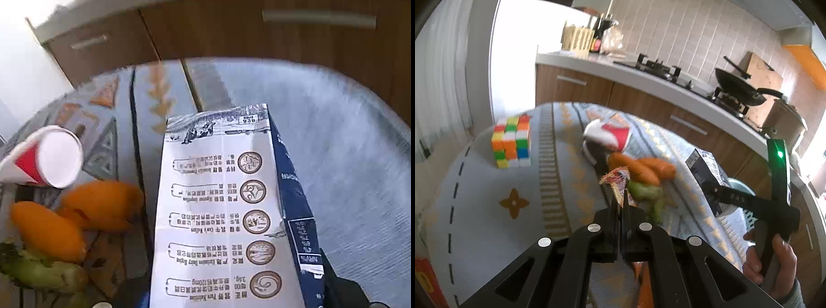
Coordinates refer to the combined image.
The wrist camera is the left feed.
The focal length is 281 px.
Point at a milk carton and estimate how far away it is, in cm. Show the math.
Position in the image: (229, 256)
Opposite edges: (153, 254), (319, 250)
Span in the image = √((319 − 153)² + (254 − 250)²) = 166 px
True span ≈ 6.0 cm
Distance from the camera = focal length × true span / span in the image = 281 × 6.0 / 166 = 10.2 cm
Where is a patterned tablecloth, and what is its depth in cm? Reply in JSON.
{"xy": [379, 188], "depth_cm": 15.8}
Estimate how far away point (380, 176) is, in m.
0.162
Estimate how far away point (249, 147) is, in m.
0.123
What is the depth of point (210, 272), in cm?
9.2
